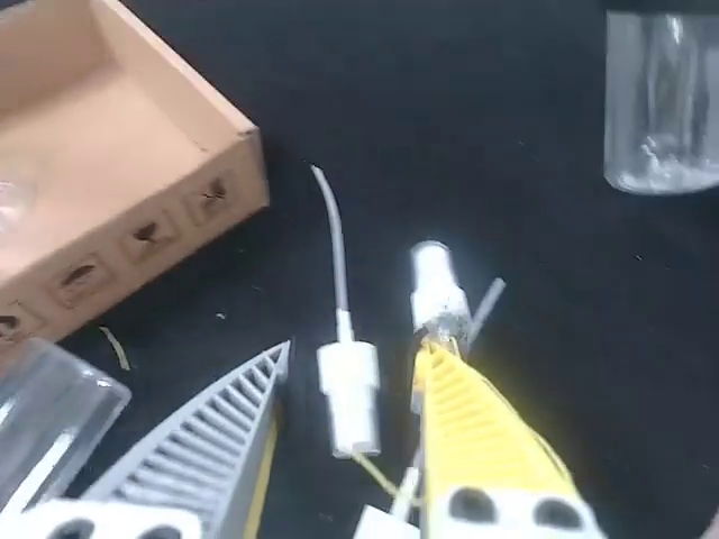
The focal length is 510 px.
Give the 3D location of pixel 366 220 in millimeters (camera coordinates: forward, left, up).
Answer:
(260, -10, 21)

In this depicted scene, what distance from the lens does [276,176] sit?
0.279m

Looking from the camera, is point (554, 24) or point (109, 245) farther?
point (554, 24)

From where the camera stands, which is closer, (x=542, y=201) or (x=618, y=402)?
(x=618, y=402)

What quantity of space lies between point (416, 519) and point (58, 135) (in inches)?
11.31

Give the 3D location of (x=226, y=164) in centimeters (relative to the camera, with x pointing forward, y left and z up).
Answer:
(22.3, 5.3, 4.3)

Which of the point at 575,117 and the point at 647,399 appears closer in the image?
the point at 647,399

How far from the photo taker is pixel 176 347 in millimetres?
232

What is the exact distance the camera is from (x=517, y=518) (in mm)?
75

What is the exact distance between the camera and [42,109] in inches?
12.22

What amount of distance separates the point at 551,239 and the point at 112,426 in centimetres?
21.5

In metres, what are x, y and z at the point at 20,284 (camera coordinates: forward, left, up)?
(0.193, 0.123, -0.008)

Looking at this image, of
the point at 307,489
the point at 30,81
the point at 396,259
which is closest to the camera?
the point at 307,489

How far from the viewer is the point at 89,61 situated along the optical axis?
313 mm

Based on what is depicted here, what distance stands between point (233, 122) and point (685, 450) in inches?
9.09

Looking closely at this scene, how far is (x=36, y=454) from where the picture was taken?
188mm

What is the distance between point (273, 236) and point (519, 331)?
0.126m

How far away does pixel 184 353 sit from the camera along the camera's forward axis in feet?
0.757

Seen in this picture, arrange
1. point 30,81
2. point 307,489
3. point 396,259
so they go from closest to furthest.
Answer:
point 307,489 < point 396,259 < point 30,81

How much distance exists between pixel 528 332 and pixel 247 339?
125 millimetres

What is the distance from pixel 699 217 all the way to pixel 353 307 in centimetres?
17.5

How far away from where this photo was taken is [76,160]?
297mm

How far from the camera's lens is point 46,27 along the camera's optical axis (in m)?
0.287
